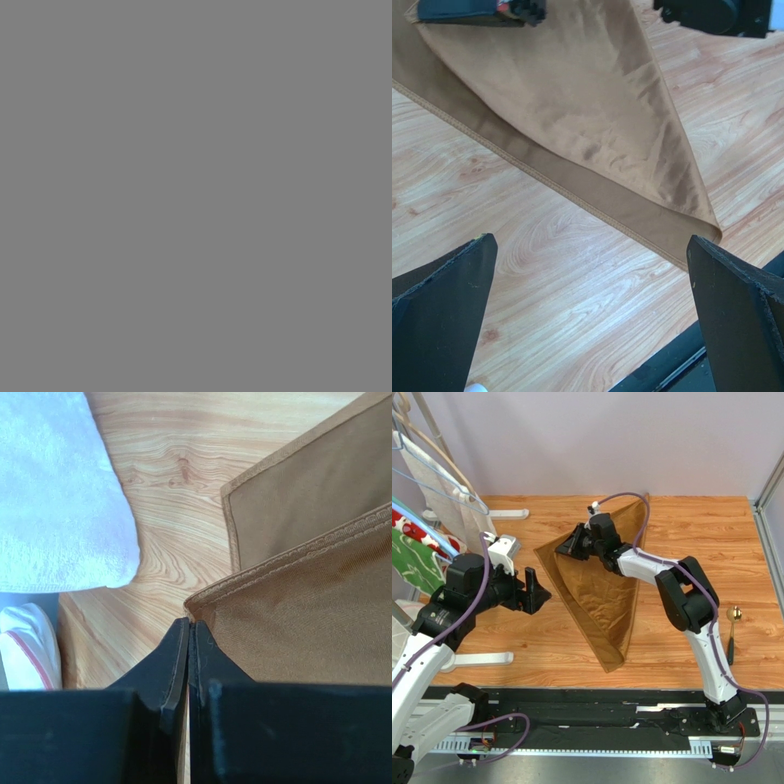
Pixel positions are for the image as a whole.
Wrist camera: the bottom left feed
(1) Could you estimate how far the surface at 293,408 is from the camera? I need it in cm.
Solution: 19.3 cm
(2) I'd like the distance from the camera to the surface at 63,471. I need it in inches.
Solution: 13.4 in
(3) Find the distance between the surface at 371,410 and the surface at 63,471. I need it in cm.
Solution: 28.0 cm
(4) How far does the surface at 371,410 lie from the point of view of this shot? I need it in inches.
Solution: 6.3 in
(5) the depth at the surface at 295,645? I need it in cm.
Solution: 19.0 cm
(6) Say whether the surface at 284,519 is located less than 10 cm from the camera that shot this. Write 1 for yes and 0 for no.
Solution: 0
